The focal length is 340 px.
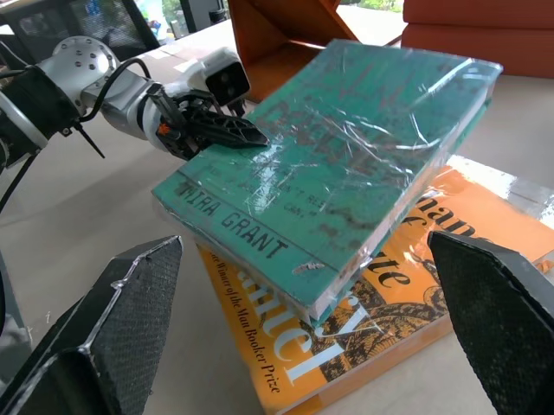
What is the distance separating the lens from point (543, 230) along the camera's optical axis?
23.4 cm

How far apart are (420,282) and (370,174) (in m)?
0.08

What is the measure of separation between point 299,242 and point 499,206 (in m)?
0.16

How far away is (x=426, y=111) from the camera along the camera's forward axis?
0.799ft

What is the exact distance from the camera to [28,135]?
306 mm

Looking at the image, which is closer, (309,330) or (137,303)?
(137,303)

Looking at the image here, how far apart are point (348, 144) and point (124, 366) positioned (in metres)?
0.21

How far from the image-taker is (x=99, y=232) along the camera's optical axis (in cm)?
35.0

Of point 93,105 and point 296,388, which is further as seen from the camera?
point 93,105

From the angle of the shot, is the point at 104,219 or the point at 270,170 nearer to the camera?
the point at 270,170

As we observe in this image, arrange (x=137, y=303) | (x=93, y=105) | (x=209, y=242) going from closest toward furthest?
1. (x=137, y=303)
2. (x=209, y=242)
3. (x=93, y=105)

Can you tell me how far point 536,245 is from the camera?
0.23 metres

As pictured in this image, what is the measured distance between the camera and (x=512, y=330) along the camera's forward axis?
0.212 feet

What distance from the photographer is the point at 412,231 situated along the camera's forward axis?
0.24 m

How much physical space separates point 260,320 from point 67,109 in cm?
27.0

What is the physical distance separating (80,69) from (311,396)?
33.9cm

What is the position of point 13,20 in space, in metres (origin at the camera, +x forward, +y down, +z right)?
(0.903, -0.504, -0.695)

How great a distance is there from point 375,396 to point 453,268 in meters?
0.15

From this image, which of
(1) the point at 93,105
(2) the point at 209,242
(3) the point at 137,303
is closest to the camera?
(3) the point at 137,303

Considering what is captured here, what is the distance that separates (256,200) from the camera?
0.754ft

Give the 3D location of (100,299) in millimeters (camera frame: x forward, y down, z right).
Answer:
(66, 18, -34)

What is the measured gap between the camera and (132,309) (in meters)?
0.07

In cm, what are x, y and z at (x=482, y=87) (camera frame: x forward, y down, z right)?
(24.4, -8.7, 15.3)
